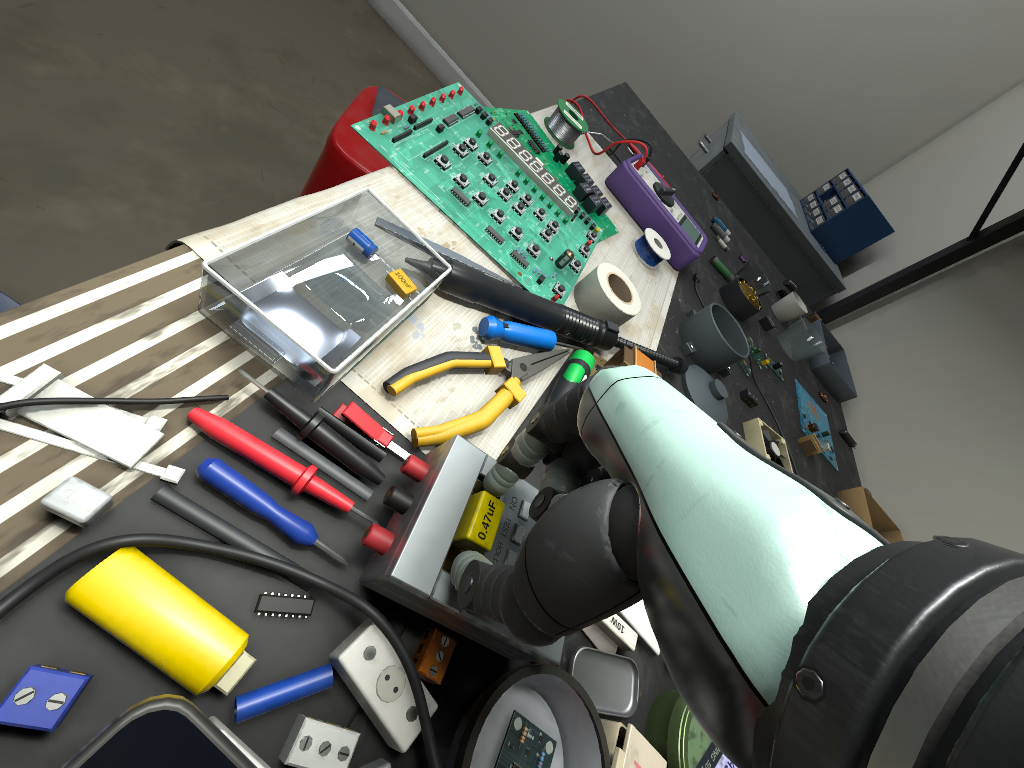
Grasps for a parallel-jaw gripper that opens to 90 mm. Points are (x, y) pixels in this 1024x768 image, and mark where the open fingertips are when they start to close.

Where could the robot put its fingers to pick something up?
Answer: [[27, 550], [127, 467]]

